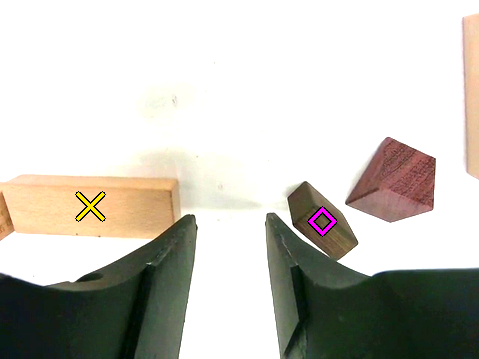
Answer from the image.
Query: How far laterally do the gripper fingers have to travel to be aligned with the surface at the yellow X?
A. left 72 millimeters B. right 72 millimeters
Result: A
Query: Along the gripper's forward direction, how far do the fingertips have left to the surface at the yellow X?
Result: 7 millimeters
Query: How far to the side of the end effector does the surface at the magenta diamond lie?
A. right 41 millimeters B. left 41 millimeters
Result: A
